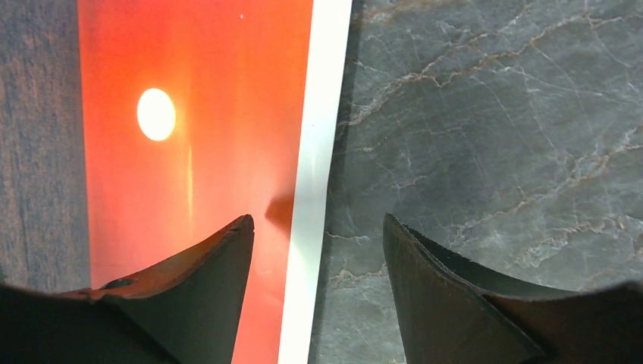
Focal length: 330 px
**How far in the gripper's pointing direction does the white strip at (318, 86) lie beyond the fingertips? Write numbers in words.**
Five centimetres.

